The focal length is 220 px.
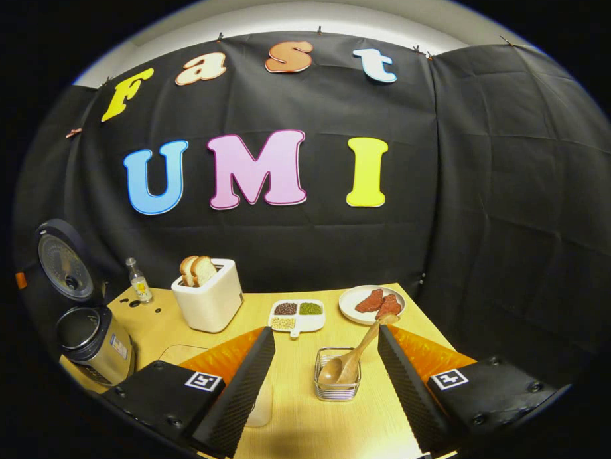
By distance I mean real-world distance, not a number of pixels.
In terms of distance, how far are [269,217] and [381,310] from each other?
20.71 inches

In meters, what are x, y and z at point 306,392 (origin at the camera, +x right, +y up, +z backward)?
(-0.008, -0.355, -0.295)

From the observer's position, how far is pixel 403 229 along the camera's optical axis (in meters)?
0.880

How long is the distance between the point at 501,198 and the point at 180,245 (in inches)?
51.13

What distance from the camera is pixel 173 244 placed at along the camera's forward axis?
737 millimetres

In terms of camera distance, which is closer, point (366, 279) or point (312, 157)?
point (312, 157)

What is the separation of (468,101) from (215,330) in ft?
4.839

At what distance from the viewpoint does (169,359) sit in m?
0.358

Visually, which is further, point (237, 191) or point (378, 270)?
point (378, 270)

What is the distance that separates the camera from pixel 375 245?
873 millimetres

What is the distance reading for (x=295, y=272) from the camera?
84.0 cm

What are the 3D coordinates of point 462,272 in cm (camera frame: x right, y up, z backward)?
(68.2, -21.2, -72.8)

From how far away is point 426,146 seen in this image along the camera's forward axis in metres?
0.828

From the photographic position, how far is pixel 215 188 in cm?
72.3

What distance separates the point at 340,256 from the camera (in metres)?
0.858

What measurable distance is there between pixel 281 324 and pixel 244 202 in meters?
0.486

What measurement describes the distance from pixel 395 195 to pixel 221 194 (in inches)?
27.45

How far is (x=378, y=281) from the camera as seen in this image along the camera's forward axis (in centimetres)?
91.3

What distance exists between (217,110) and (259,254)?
671 millimetres

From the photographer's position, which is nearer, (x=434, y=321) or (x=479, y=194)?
(x=479, y=194)

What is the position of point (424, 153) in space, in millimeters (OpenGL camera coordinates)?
(551, 413, -833)
